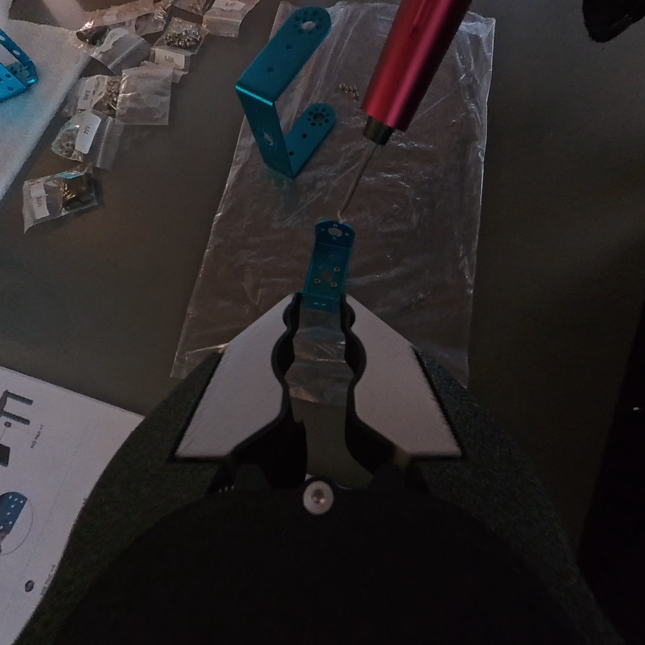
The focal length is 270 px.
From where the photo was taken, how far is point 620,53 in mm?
190

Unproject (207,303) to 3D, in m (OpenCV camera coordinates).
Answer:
(-0.076, -0.013, 0.179)

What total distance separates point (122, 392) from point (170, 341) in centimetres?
4.3

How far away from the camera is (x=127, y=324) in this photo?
181 mm

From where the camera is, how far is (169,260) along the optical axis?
0.617 ft

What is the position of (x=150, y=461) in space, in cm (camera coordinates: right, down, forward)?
(-3.9, 3.1, 6.1)

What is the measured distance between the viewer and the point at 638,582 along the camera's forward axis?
0.406ft

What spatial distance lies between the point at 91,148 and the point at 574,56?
1.194 feet

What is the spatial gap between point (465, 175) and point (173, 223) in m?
0.205

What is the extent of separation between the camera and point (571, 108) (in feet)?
0.604

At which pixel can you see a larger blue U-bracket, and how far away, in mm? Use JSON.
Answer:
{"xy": [281, 66], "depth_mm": 143}

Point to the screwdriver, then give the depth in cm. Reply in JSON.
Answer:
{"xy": [408, 66], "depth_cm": 8.3}

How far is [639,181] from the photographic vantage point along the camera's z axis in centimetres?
16.9

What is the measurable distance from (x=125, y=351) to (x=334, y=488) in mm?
180

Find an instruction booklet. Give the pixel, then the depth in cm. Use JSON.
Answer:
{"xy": [45, 471], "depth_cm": 16.4}

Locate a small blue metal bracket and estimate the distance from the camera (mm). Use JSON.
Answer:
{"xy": [328, 268], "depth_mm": 161}

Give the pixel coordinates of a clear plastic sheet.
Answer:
(412,209)

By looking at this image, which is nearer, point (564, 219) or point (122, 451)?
point (122, 451)

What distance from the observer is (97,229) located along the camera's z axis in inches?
7.83

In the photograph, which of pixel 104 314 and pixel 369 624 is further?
pixel 104 314

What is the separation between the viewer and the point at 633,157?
6.81 inches
